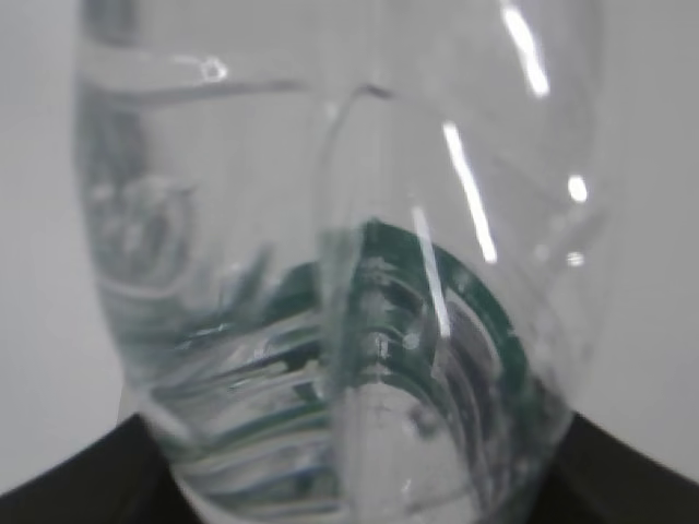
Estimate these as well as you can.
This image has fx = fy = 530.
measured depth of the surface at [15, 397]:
34.5 cm.
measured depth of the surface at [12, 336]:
34.1 cm.
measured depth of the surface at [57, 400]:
38.7 cm.
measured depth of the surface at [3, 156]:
33.0 cm.
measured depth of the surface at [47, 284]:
37.4 cm.
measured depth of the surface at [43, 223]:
36.7 cm.
